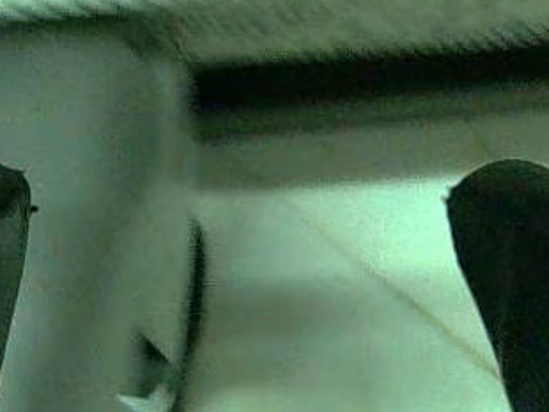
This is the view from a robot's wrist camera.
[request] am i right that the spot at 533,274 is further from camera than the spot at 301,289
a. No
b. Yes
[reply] a.
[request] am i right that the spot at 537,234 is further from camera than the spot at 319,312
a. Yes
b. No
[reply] b.
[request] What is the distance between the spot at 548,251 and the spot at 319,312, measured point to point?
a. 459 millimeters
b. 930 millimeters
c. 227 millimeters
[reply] a.
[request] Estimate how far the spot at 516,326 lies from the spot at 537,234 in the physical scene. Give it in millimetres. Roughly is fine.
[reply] 12 millimeters.
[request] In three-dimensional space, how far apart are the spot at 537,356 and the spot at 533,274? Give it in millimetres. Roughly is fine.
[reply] 9 millimeters.
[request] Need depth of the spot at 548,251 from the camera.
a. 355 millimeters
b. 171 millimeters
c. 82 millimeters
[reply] c.
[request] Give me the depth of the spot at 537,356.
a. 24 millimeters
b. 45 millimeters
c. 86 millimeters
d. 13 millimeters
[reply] c.
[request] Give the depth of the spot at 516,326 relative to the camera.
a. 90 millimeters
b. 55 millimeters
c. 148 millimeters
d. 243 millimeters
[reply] a.
